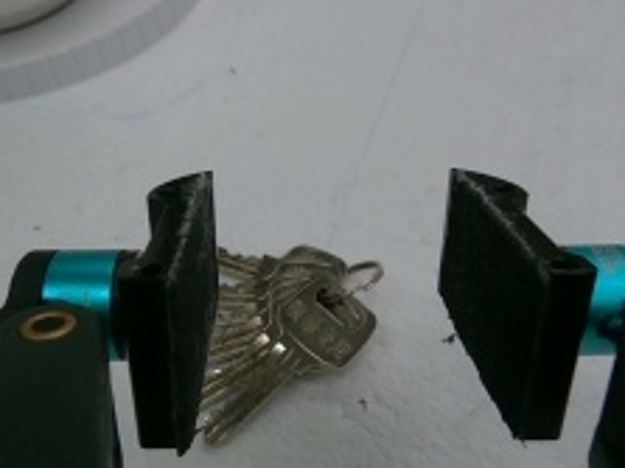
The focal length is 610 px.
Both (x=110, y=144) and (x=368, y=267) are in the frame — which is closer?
(x=368, y=267)

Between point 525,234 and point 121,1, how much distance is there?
0.751ft

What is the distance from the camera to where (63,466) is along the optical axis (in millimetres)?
53

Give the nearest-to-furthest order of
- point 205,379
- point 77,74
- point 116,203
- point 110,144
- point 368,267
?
point 205,379, point 368,267, point 116,203, point 110,144, point 77,74

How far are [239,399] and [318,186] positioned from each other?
0.253ft

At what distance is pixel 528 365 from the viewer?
0.08 m

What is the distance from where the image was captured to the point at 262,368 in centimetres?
15.3

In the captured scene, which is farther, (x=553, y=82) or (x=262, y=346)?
(x=553, y=82)

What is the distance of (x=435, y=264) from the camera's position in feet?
0.58

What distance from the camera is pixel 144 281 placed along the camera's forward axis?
77 mm

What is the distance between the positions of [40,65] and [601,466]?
0.23 m

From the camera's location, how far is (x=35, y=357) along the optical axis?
67 mm

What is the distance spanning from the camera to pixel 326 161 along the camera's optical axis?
0.21m

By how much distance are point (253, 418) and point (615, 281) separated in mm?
93

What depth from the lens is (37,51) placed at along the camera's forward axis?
0.24m

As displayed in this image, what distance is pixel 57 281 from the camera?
0.08 m

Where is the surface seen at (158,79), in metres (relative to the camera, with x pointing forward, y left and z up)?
(0.243, 0.062, 0.062)

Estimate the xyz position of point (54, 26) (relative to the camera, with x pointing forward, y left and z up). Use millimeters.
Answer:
(250, 107, 86)

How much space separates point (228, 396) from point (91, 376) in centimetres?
8.9

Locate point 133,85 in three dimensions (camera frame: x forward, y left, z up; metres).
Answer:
(0.242, 0.072, 0.059)

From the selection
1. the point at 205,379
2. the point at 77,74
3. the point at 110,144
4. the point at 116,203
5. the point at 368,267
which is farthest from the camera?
the point at 77,74

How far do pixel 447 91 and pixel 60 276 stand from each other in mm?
175
